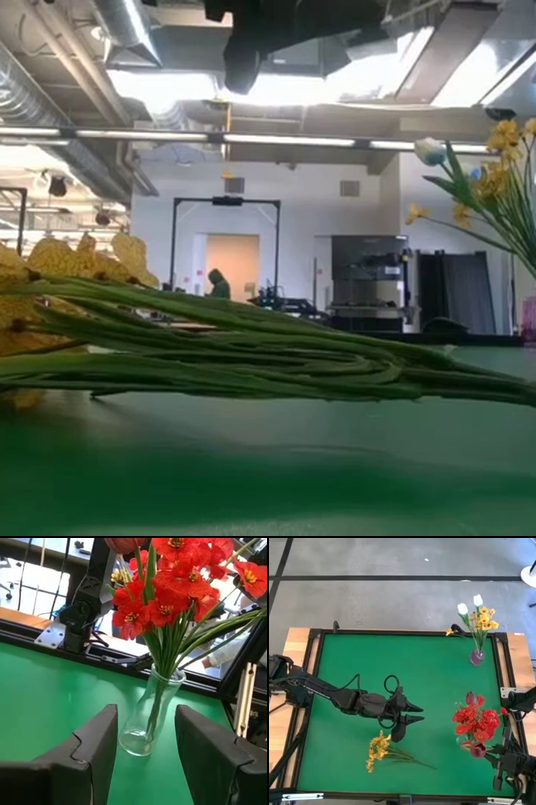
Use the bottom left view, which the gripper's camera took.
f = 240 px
Prompt: Taking 1 m as the threshold, is point (242,705) beyond it from the camera? Write 1 for yes and 0 for no.
Response: 0

Prompt: depth from camera for point (238,703)
Response: 0.505 m

Prompt: Does point (233,696) lie beyond 1.2 m of the camera? Write 1 for yes and 0 for no.
Response: 0

